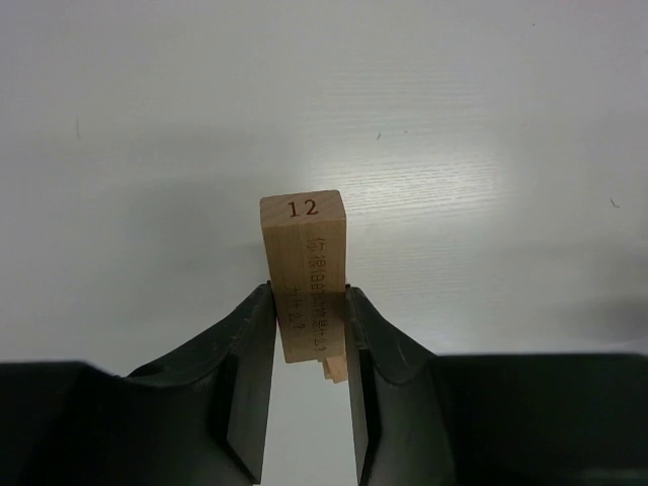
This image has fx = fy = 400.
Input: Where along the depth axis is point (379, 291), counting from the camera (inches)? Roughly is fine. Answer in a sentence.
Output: Relative to the camera, point (379, 291) sits at a depth of 14 in.
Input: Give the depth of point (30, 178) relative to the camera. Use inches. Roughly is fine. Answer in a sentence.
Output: The scene depth at point (30, 178) is 12 in.
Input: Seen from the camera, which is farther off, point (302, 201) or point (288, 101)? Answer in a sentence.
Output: For point (302, 201) versus point (288, 101), the deeper object is point (288, 101).
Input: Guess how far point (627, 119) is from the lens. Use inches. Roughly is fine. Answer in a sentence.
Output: The camera sees point (627, 119) at a depth of 13 in.
